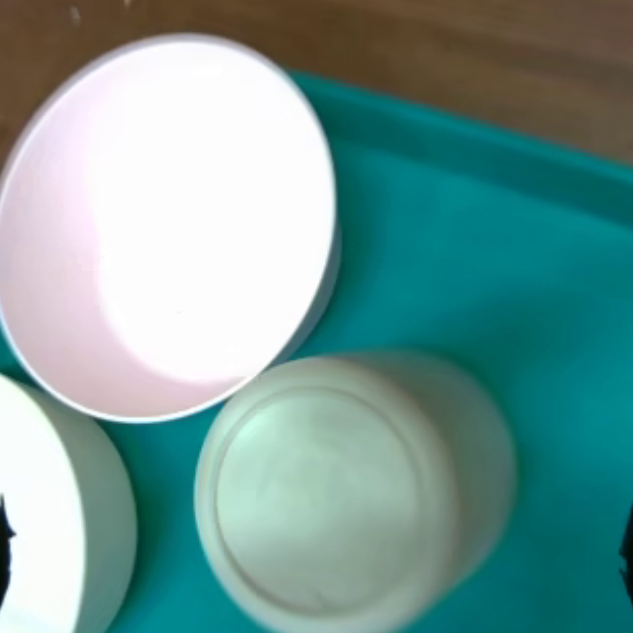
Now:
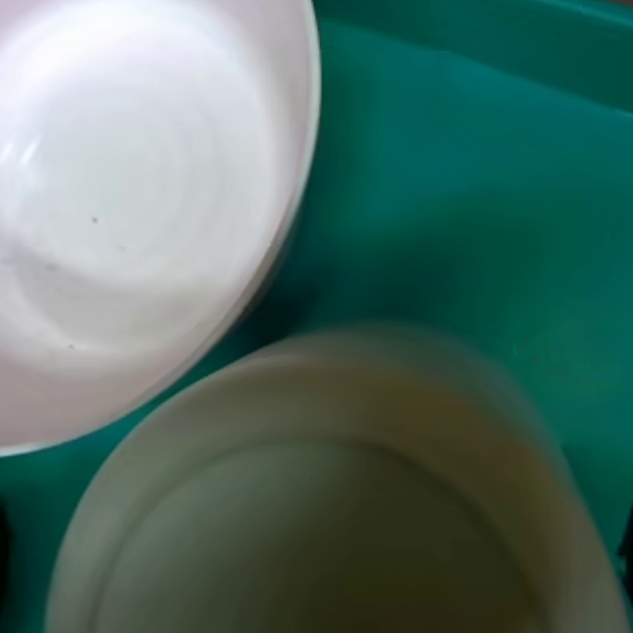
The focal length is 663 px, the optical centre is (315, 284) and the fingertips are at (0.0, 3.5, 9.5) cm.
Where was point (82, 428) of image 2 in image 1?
[200, 404]
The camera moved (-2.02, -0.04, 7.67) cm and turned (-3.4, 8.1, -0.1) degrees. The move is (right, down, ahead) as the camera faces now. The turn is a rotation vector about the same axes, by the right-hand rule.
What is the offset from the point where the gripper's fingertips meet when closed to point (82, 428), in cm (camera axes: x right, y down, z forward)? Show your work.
Match in image 1: (200, 404)
Lens distortion: small
Without the rotation = (200, 404) rotated by (3.4, -8.1, 0.1) degrees = (102, 367)
Shift in y = 367 - 428 = -61 px
Pixels from centre = 367 - 284 = 83 px
Depth = (focal length · move down - pixels from centre · move ahead) / shift = (663 · (-0.04) - 83 · 7.67) / (-61) = (-26.52 - 636.61) / (-61) = -663.13 / (-61) = 10.9 cm
Right of the camera = (x - centre x) · depth / focal length = (82 - 315) · 10.9 / 663 = -3.8 cm
Down from the camera = (y - centre y) · depth / focal length = (428 - 284) · 10.9 / 663 = 2.4 cm
Offset = (right, down, depth) - fingertips = (-3.8, 2.4, 10.9) - (0.0, 3.5, 9.5) = (-3.8, -1.1, 1.4) cm
Between the fingers? no
